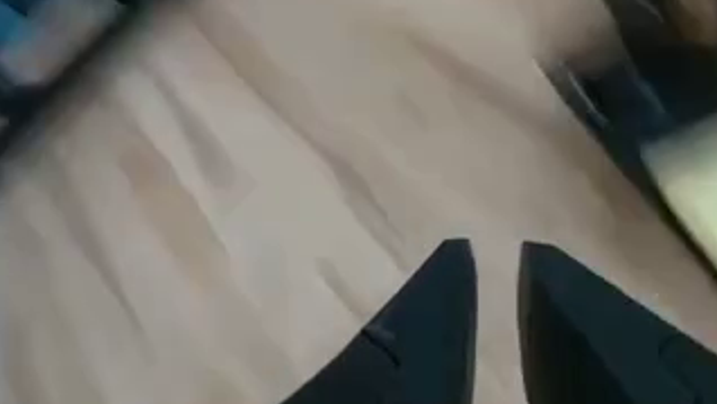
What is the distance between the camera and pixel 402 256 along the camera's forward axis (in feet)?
1.503

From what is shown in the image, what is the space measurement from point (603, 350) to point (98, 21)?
2.597 ft

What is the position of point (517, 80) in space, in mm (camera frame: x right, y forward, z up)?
(105, 471, 80)

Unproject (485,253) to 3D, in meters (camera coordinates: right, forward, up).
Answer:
(0.075, 0.426, -0.030)

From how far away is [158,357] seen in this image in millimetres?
526

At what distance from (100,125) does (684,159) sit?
0.533m

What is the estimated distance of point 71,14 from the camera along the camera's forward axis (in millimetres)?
814

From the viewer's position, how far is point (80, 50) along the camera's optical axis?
775mm

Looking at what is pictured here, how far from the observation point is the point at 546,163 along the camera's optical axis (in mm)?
431

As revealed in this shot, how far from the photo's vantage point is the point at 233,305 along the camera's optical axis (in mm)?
514

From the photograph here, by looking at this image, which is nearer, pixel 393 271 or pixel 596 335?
pixel 596 335

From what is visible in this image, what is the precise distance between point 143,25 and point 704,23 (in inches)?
22.23

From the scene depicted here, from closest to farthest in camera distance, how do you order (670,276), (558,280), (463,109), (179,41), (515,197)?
(558,280) → (670,276) → (515,197) → (463,109) → (179,41)

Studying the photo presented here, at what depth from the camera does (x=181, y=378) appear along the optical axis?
508 mm

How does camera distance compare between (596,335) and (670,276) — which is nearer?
(596,335)

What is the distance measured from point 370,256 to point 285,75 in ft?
0.648

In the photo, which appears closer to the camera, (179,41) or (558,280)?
(558,280)

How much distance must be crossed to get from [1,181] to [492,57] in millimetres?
520

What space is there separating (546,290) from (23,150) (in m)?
0.762

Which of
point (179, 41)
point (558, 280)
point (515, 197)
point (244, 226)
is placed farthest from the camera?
point (179, 41)

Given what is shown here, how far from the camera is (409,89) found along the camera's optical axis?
518 millimetres

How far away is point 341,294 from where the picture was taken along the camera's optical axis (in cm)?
47.0

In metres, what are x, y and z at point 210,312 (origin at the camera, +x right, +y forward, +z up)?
(-0.099, 0.522, -0.075)
